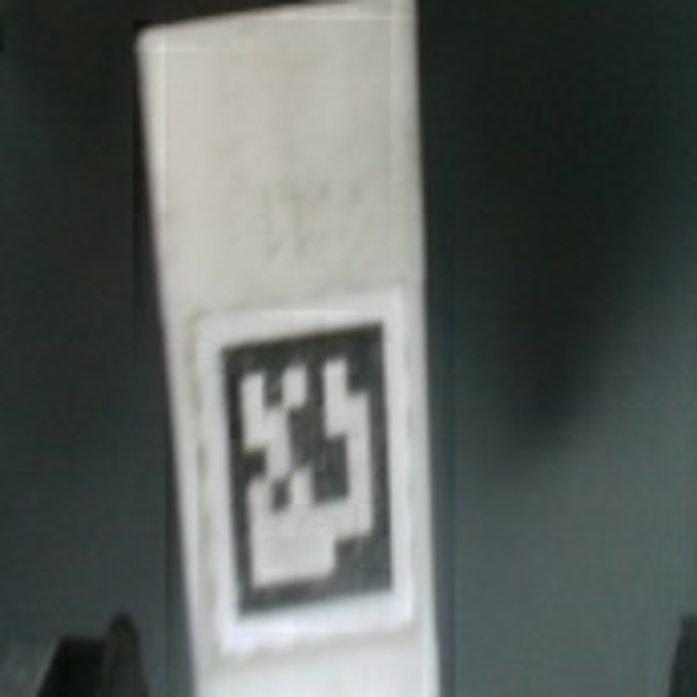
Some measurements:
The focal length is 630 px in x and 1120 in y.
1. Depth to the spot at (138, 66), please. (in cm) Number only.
10.3
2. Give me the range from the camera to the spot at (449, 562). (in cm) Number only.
11.4
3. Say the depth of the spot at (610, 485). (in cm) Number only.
11.2
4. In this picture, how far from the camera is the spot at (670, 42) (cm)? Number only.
10.2
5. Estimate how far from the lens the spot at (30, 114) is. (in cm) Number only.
10.4
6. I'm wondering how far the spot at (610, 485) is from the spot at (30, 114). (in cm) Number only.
10.4
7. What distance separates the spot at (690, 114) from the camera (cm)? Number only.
10.4
